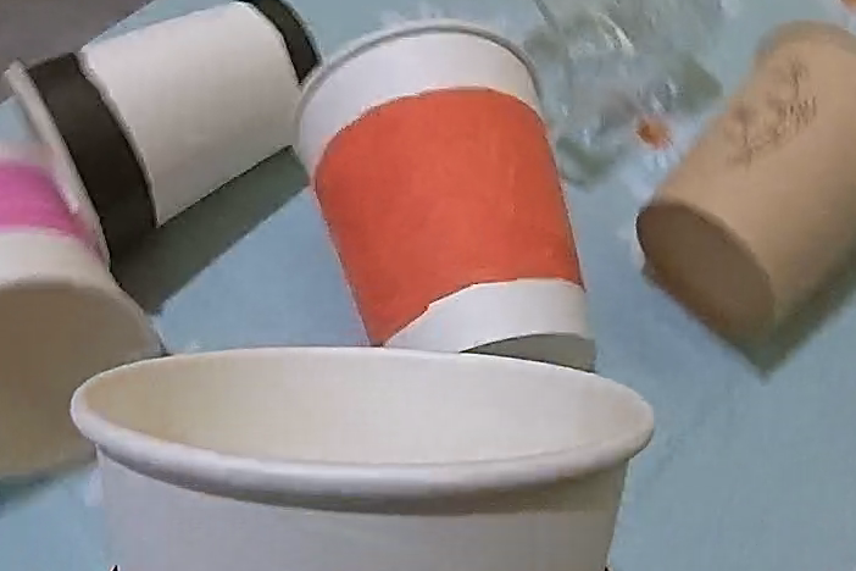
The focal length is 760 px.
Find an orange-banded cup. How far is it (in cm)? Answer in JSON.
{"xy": [424, 147], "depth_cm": 18.4}
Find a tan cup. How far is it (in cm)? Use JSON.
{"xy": [818, 142], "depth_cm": 18.1}
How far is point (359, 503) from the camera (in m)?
0.07
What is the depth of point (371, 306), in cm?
18.6
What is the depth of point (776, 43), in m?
0.19
